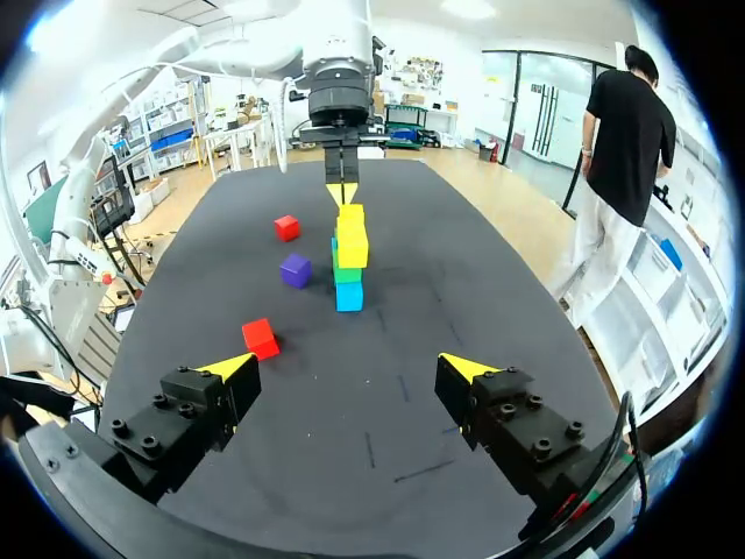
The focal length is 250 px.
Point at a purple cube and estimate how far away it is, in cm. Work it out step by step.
Location: (296, 268)
Endpoints: (283, 264), (309, 277)
Size in the image = sqrt((309 - 283)^2 + (277 - 264)^2) = 29 px
Actual size: about 3.9 cm
Distance from the camera = focal length * actual size / size in the image = 250 * 3.9 / 29 = 33.6 cm
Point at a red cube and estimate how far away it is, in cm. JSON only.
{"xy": [257, 332], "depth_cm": 23.5}
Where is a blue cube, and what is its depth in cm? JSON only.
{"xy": [350, 297], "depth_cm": 28.8}
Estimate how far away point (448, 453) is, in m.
0.170
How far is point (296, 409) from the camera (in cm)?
20.5
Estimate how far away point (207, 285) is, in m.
0.322
